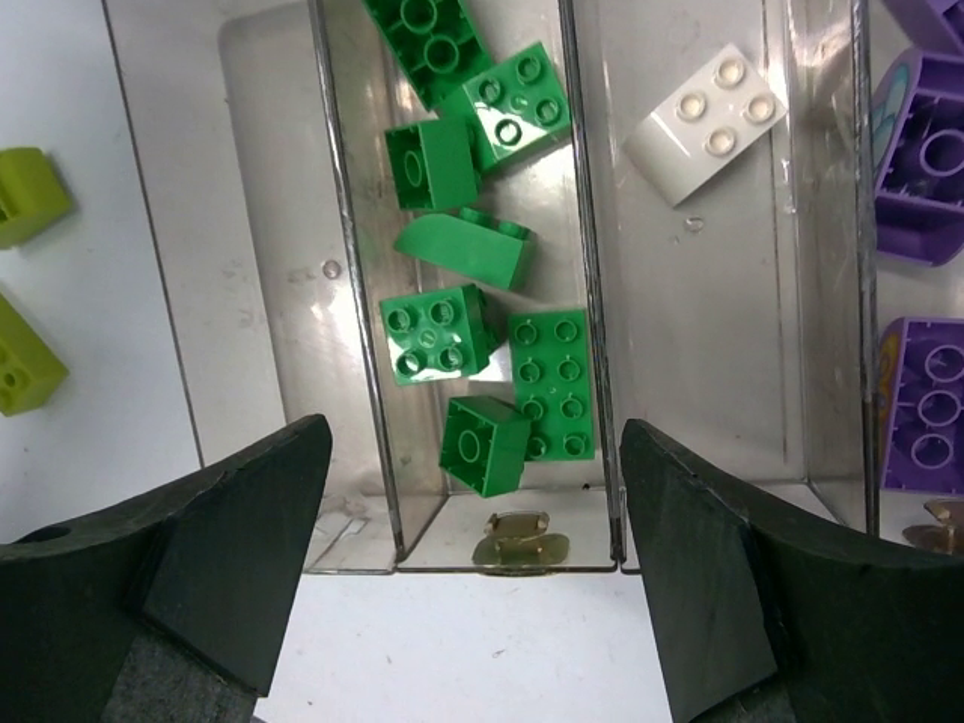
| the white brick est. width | 3.1cm. |
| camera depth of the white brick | 20.6cm. |
